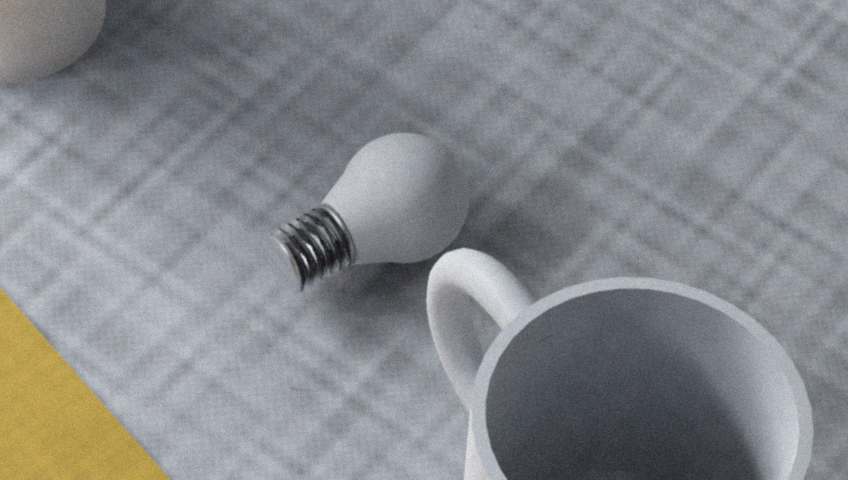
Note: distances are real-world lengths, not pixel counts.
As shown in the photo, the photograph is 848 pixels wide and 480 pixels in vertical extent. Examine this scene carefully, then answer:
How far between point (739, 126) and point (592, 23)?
5.1 cm

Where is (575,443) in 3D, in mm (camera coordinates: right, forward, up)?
(35, 628, -47)

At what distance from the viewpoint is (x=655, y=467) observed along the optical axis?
0.63m

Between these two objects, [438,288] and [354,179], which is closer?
[438,288]

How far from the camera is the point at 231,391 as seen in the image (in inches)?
25.74

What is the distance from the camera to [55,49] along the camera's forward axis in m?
0.70

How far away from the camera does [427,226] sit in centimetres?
65.7

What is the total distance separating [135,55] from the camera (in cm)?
71.6

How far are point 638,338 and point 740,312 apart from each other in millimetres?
28

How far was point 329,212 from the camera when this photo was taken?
657mm

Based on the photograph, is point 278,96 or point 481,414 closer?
point 481,414

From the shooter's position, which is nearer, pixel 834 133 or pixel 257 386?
pixel 257 386

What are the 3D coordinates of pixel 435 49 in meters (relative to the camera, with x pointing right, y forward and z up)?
(0.003, 0.721, 0.051)

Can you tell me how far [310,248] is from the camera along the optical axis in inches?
25.66

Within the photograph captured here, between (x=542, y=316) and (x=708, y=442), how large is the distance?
0.206 feet

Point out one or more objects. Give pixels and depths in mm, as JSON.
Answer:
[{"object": "bulb", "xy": [375, 212], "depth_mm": 655}]

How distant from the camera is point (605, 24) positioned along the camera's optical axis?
72.8 centimetres

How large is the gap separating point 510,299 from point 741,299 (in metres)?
0.11
